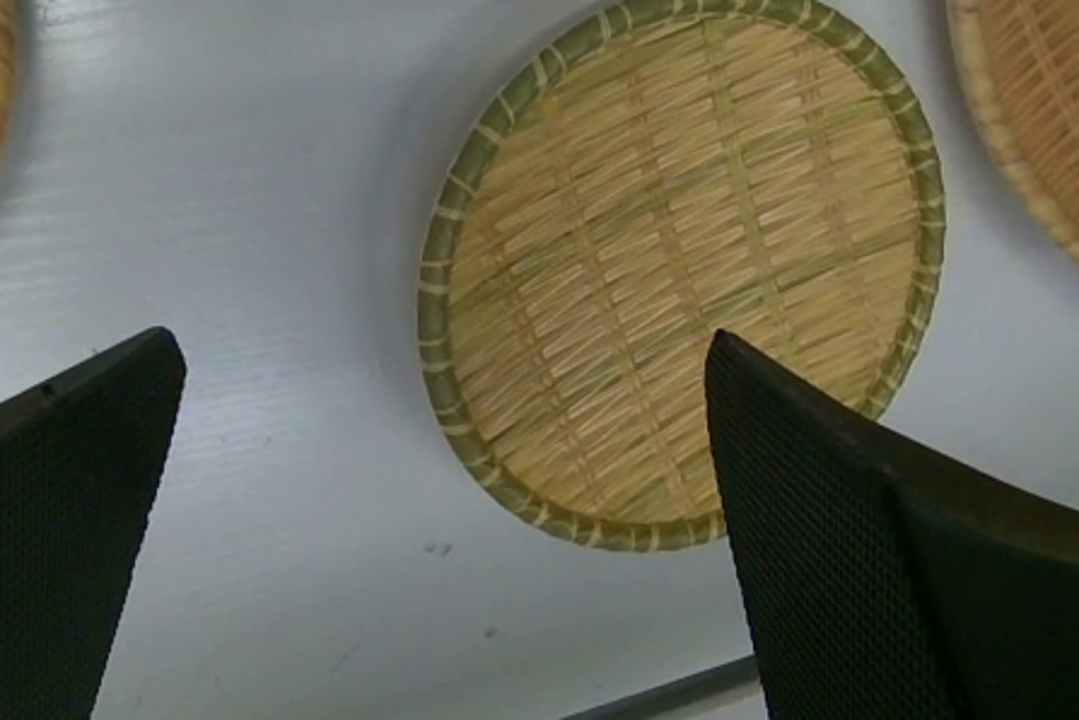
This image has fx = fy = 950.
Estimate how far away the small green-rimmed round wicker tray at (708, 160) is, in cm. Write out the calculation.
Real size ≈ 17.9 cm
Edge pixels: (447, 434), (904, 82)
Apparent size = √((904 − 447)² + (434 − 82)²) = 577 px
Depth = focal length × real size / apparent size = 950 × 17.9 / 577 = 29.5 cm
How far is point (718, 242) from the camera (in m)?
0.295
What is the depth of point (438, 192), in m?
0.274
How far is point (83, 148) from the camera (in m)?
0.241
